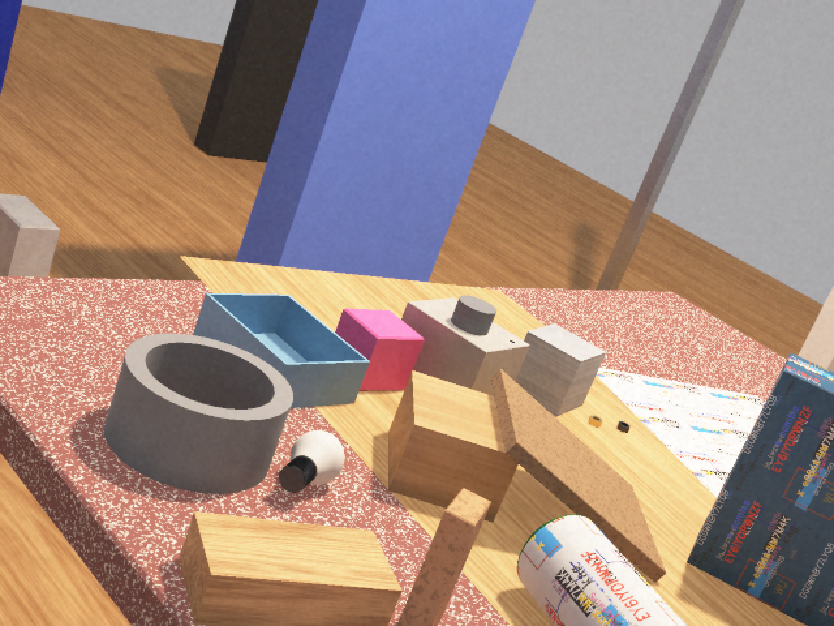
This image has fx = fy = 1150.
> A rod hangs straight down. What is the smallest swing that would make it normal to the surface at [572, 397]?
approx. 89 deg
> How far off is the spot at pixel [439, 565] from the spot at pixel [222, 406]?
approx. 21 centimetres
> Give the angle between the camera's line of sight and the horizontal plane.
approx. 19 deg
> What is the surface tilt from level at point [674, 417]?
approx. 0 deg
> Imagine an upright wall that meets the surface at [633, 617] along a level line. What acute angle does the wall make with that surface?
approx. 54 deg
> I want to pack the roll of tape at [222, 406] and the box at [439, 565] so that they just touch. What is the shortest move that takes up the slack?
approx. 12 centimetres
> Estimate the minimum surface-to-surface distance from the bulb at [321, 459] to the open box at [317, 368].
approx. 7 centimetres
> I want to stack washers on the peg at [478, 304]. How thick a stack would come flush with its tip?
approx. 2 centimetres
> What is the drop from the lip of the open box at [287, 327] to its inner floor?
approx. 3 centimetres
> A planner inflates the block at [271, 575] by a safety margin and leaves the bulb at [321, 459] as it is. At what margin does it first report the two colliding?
approx. 6 centimetres
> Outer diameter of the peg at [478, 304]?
approx. 3 centimetres
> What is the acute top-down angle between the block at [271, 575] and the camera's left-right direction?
approx. 20 deg
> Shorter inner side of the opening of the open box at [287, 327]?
approx. 7 centimetres
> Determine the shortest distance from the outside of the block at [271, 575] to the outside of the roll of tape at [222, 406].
approx. 6 centimetres
